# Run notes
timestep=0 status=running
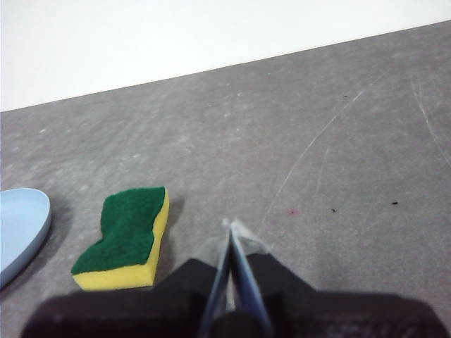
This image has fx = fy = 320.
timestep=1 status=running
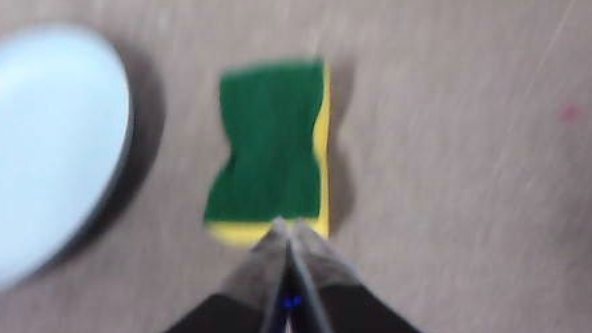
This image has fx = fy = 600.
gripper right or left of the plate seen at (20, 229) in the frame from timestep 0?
right
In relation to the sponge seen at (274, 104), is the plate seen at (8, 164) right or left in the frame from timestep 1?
left
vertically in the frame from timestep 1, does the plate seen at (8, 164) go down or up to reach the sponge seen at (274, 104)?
up
